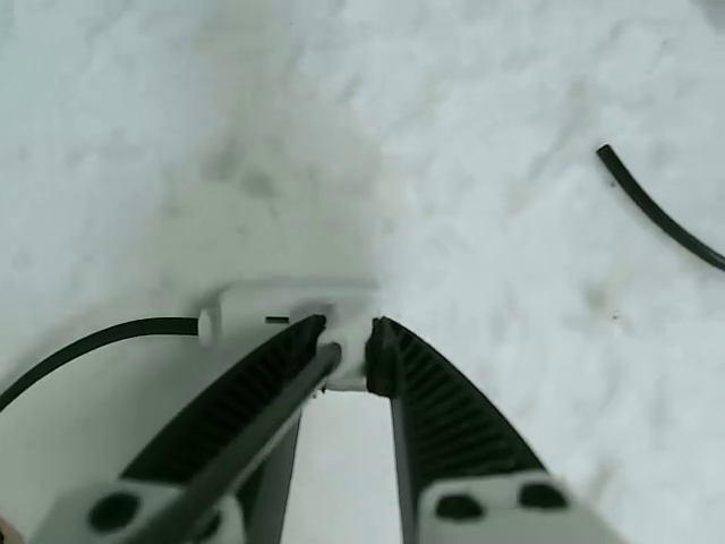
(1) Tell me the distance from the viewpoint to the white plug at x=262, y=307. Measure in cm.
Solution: about 14.1 cm
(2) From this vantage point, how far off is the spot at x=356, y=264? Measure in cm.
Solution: about 14.2 cm
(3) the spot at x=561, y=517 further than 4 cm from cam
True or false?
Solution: true
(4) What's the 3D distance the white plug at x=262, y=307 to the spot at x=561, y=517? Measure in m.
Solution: about 0.093 m
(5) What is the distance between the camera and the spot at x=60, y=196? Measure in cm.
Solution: about 14.6 cm
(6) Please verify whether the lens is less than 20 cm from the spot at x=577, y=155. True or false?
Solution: true
